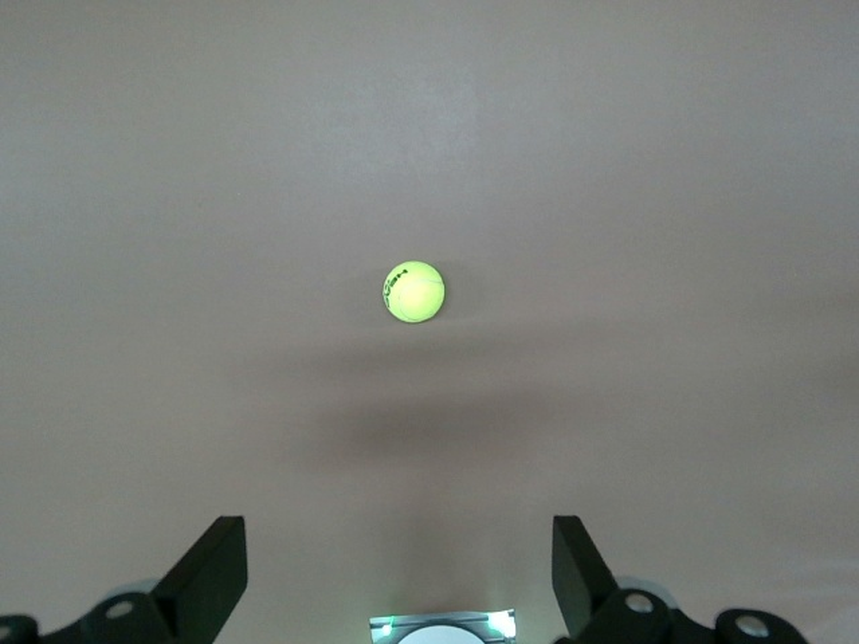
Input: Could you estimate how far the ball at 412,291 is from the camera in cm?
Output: 53.6
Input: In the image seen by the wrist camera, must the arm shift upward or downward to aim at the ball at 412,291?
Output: up
